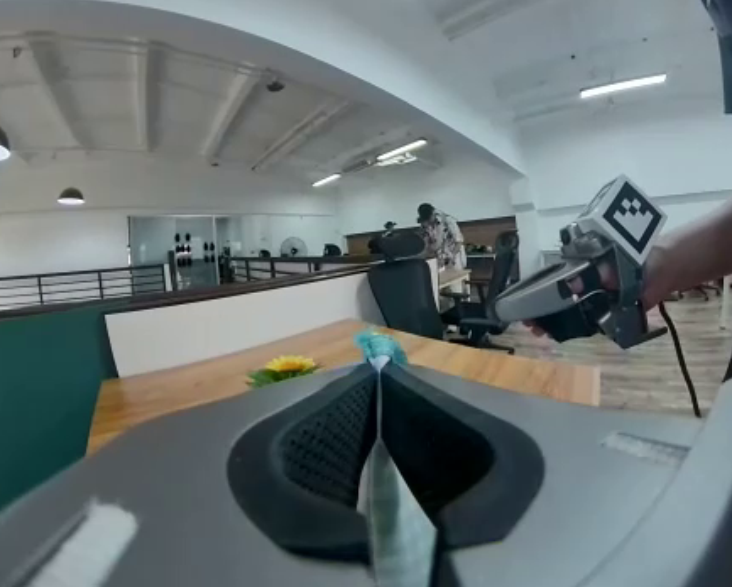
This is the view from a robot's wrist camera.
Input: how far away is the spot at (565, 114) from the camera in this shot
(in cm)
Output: Roughly 283.7cm.
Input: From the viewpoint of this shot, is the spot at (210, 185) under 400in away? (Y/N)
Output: Y
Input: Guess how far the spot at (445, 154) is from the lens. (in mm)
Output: About 4570mm from the camera.
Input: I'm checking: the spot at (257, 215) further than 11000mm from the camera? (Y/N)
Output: N
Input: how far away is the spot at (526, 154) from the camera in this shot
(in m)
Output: Roughly 3.502m.
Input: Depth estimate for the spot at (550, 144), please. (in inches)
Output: Around 125.1in.
